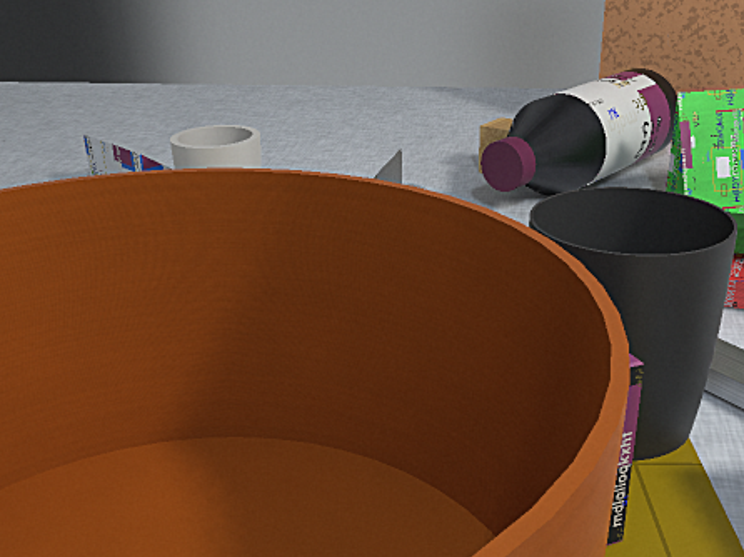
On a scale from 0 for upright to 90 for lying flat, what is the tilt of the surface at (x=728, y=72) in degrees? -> 0
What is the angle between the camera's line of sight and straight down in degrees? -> 66
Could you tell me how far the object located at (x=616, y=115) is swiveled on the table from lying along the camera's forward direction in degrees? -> 44
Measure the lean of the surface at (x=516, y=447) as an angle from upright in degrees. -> 2
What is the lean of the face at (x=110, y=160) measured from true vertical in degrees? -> 0
